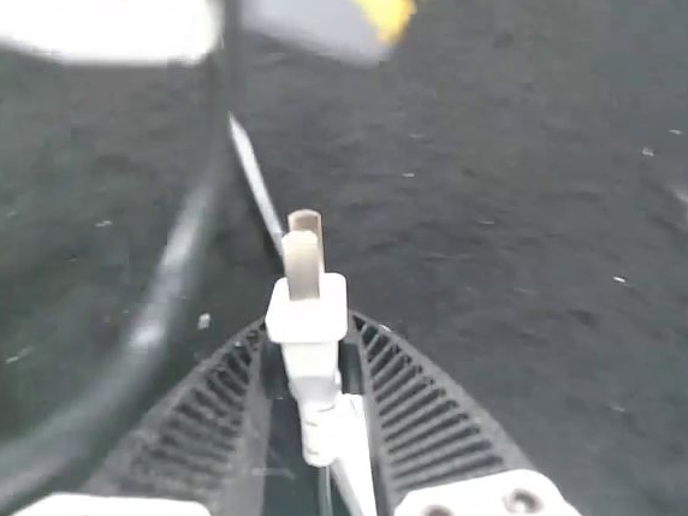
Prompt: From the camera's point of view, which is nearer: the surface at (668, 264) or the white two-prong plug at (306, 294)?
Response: The white two-prong plug at (306, 294).

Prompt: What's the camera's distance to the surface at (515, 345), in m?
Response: I'd say 0.176 m.

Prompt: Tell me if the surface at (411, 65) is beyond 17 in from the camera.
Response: no

